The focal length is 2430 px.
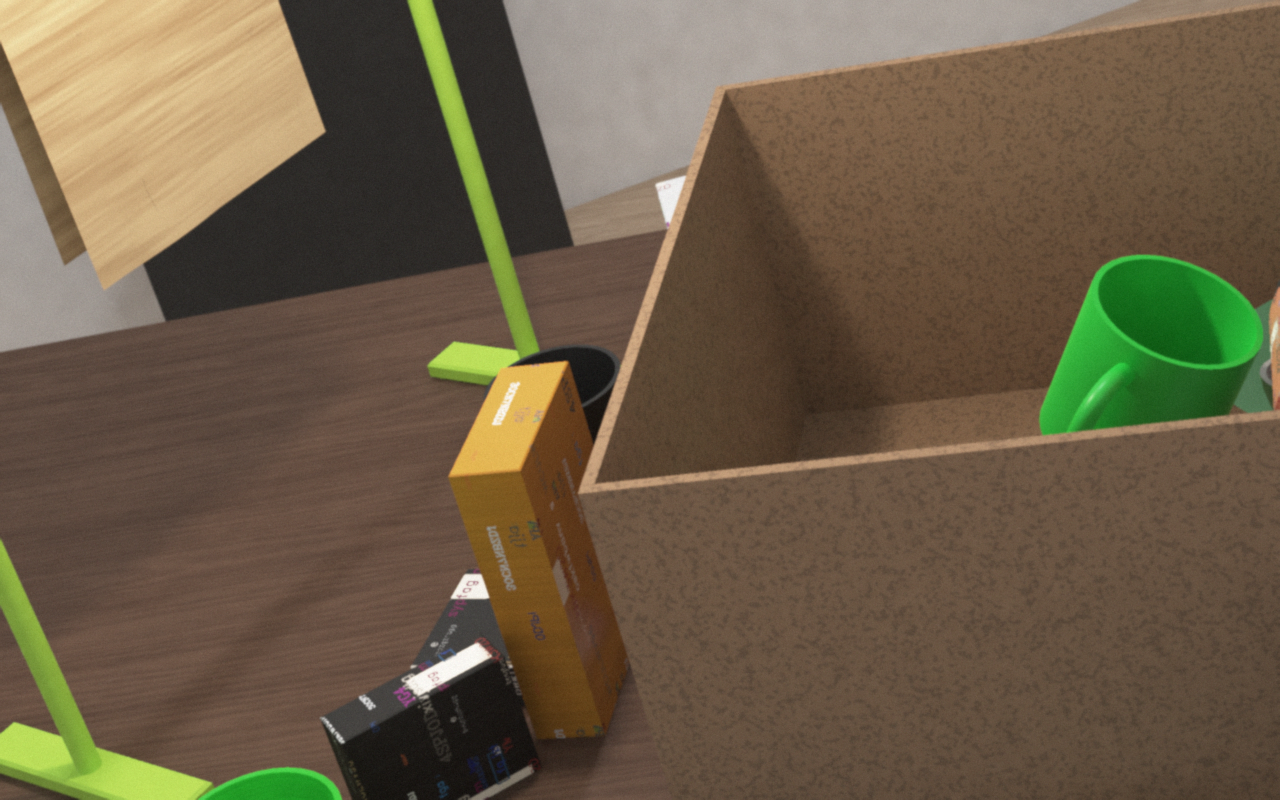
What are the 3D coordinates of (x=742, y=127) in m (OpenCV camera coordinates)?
(0.057, -0.153, 1.363)

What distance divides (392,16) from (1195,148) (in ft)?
5.24

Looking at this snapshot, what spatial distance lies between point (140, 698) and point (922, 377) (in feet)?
1.60

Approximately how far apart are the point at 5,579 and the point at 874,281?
512 millimetres

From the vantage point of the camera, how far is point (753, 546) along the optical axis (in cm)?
102.8

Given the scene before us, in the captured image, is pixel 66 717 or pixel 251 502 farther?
pixel 251 502

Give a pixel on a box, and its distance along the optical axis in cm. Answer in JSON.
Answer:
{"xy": [436, 731], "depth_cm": 119.5}

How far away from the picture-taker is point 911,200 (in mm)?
1369

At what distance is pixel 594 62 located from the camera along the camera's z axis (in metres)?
3.83

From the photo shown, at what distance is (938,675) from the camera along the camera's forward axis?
1.05 metres

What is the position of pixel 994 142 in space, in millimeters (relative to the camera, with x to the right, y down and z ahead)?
(195, -142, 1341)

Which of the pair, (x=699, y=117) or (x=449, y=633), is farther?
(x=699, y=117)

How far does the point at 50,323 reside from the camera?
3.74 meters

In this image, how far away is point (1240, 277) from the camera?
4.461 ft

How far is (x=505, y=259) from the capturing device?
153.1 centimetres

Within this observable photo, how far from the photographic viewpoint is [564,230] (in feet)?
11.39

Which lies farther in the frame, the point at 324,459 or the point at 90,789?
the point at 324,459

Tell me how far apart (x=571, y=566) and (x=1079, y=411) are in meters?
0.28
